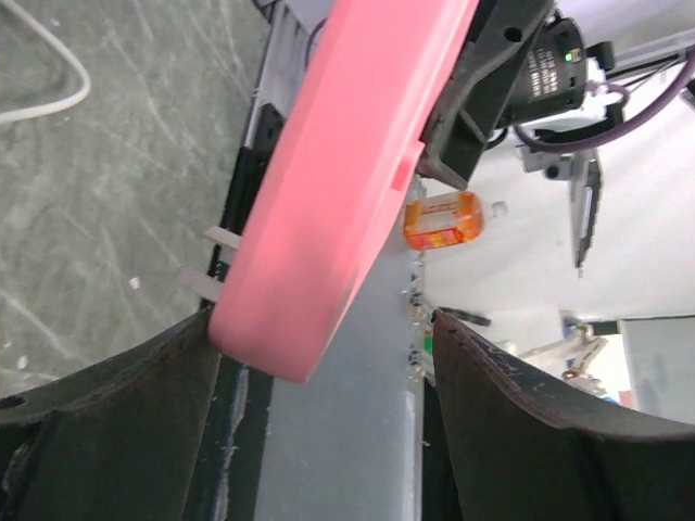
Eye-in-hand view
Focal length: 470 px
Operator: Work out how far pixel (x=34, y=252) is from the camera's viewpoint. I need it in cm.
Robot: Approximately 33 centimeters.
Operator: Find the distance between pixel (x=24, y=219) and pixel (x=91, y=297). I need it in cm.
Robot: About 7 centimeters.
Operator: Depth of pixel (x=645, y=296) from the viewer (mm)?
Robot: It's 2142 millimeters away.
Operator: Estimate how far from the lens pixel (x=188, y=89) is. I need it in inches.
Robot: Pixel (x=188, y=89) sits about 19 inches away.
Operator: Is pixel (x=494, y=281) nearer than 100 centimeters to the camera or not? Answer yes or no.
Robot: no
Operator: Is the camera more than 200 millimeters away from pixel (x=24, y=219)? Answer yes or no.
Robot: yes
